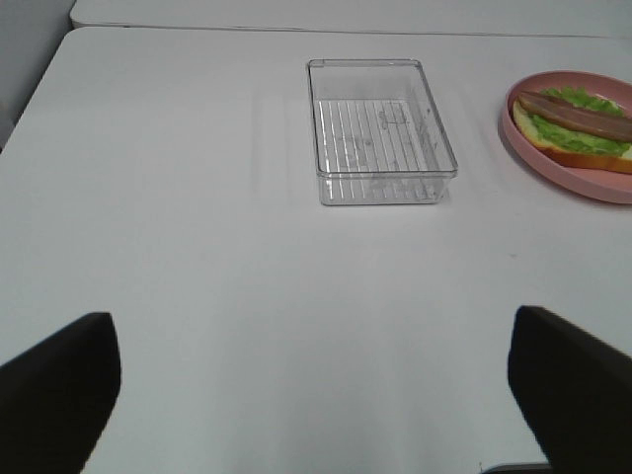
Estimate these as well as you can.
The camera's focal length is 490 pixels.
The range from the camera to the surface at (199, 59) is 0.637 m.
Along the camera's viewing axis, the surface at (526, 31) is 0.727 m out.
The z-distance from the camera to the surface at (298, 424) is 0.341 m.
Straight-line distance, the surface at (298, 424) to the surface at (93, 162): 0.334 m.
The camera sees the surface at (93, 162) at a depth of 0.502 m.
